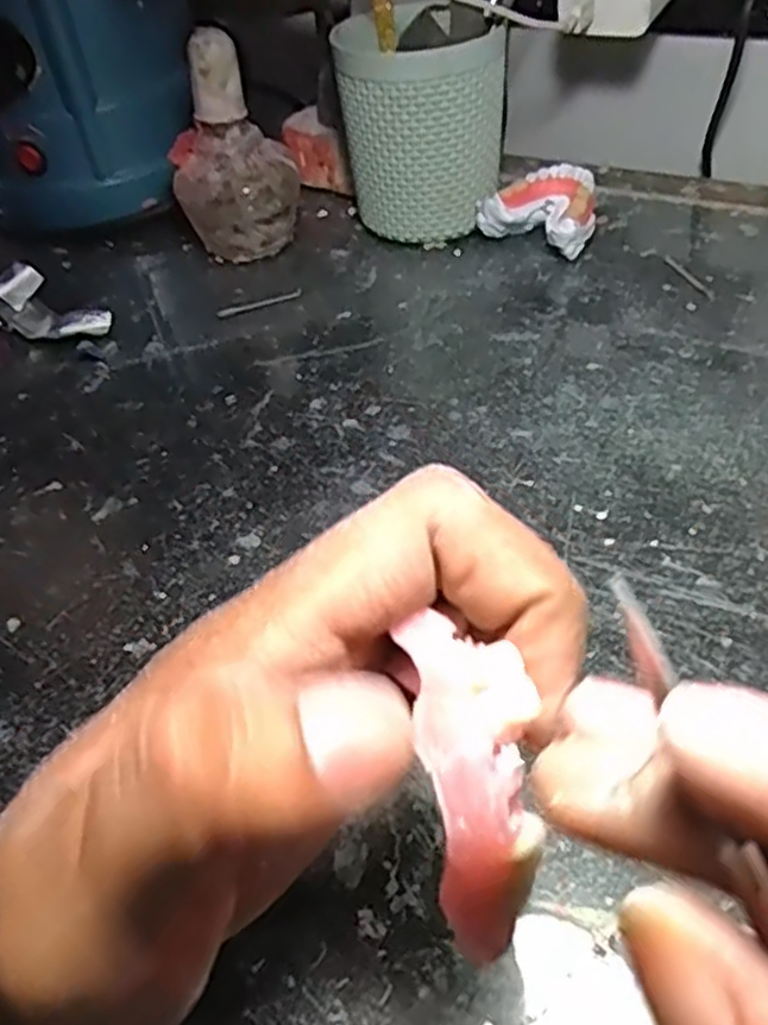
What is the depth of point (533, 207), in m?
0.458
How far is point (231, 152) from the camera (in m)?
0.449
